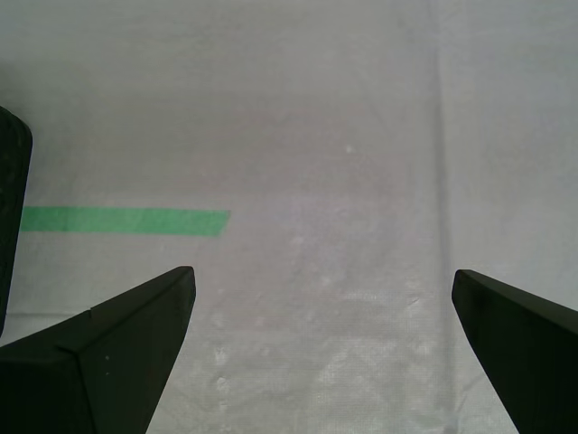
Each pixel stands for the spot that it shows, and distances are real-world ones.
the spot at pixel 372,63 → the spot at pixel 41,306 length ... 31.0 cm
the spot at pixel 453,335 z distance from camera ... 25.4 cm
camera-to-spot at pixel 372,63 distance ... 28.4 cm
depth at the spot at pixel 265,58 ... 28.1 cm
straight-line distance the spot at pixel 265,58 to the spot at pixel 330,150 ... 9.3 cm
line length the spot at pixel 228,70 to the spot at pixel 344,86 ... 9.4 cm
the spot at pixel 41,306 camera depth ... 24.4 cm
